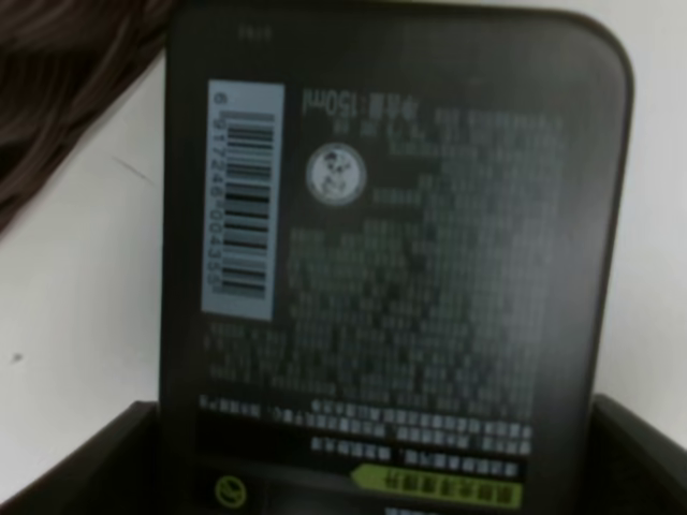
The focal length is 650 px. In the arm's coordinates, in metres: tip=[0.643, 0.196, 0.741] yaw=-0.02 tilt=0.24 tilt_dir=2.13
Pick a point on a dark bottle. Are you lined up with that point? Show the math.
Dark bottle: at (392, 269)
Spot straight below the gripper: (367, 420)
Offset right in the image ≈ 0.006 m
Offset up in the image ≈ 0.034 m
Image right, in the arm's axes = (cos(yaw), sin(yaw)) = (cos(-0.02), sin(-0.02)) = (1.000, -0.020)
Image up, in the arm's axes = (-sin(yaw), cos(yaw)) = (0.020, 1.000)
Move = offset right × image right + offset up × image up = 0.006 × (1.000, -0.020) + 0.034 × (0.020, 1.000) = (0.007, 0.034) m
Goal = tip + move = (0.643, 0.196) + (0.007, 0.034) = (0.650, 0.230) m
Distance to move = √(0.007² + 0.034²) = 0.035 m
Lined up (within 0.02 m)? 0.035 ≥ 0.02, so no
